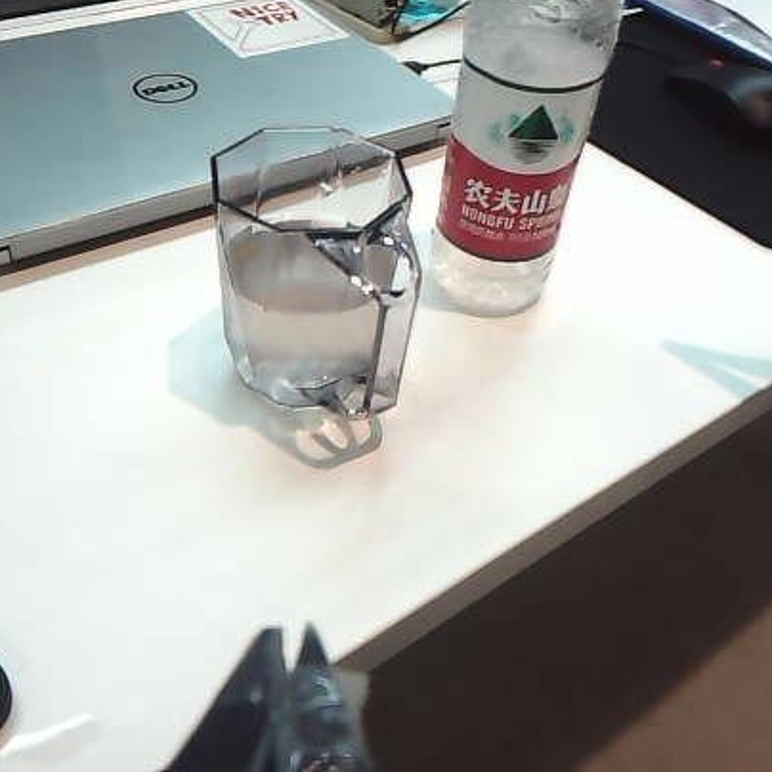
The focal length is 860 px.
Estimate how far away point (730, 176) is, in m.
0.56
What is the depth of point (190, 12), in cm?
65.1
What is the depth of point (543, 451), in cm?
37.5
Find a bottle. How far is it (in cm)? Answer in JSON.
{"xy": [541, 25], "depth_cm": 35.0}
